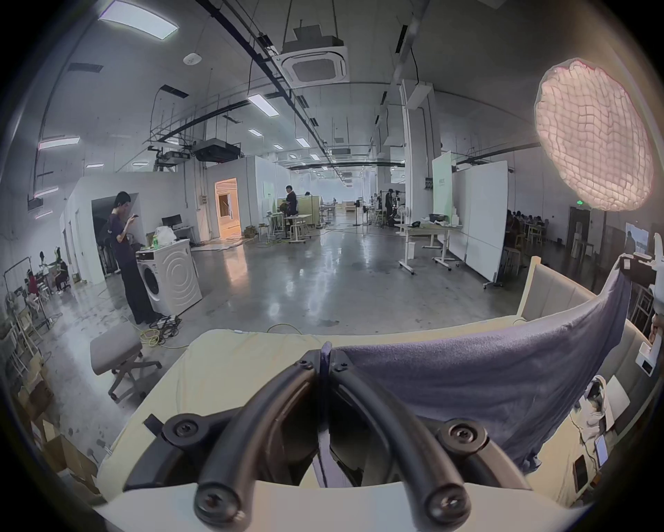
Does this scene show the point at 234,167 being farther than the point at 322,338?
Yes

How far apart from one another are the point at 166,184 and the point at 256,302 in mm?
6283

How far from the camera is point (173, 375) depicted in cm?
61.3

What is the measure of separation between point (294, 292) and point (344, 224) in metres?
4.572

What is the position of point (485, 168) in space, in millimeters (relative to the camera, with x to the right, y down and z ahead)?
(2345, -1511, 2152)

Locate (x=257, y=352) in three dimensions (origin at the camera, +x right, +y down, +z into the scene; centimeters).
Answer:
(-35.3, 40.6, 83.7)

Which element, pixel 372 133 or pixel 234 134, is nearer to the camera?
pixel 234 134

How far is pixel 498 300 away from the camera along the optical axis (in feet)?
6.234

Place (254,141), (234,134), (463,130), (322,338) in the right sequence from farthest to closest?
(254,141) → (234,134) → (463,130) → (322,338)

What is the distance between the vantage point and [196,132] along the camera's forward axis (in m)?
4.458

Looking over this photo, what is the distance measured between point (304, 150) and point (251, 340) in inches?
292.21

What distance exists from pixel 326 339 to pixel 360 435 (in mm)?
914

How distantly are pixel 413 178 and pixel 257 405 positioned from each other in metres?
6.081

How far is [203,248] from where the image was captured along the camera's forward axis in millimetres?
5402

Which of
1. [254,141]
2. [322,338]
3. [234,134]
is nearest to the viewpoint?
[322,338]

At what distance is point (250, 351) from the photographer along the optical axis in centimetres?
83.5

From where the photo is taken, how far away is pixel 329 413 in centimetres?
8.5

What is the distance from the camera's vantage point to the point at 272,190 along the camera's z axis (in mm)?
6893

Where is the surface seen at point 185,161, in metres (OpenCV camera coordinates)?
(-5.177, -3.734, 5.038)

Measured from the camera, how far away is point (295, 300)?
90.78 inches

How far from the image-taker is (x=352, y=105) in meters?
5.110

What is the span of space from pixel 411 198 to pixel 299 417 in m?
6.066
